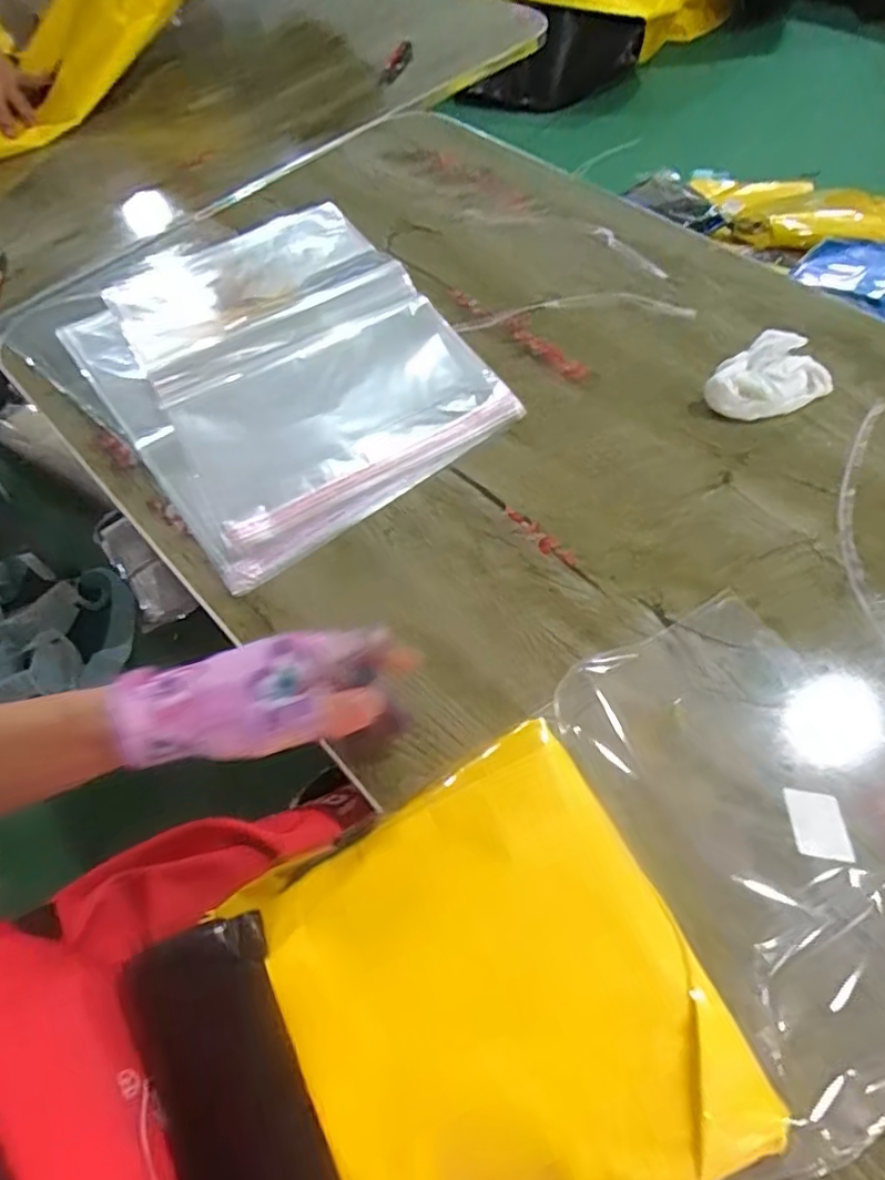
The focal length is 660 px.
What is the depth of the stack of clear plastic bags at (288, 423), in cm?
61.0
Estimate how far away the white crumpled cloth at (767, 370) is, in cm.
54.5
